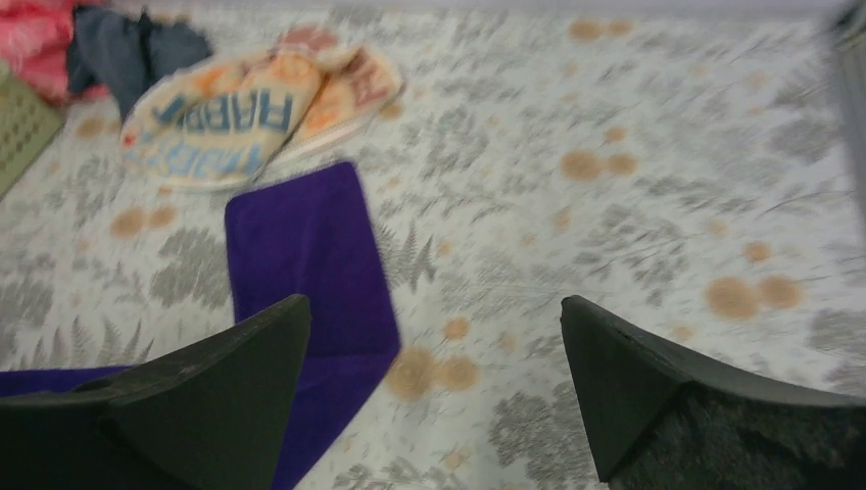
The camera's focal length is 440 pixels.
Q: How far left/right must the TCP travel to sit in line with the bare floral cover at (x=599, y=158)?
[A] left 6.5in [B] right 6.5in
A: B
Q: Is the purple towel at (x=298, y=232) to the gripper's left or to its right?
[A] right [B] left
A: B
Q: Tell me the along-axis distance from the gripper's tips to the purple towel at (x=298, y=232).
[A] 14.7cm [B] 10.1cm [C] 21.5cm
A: C
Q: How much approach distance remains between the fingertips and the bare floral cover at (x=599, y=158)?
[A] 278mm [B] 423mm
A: A
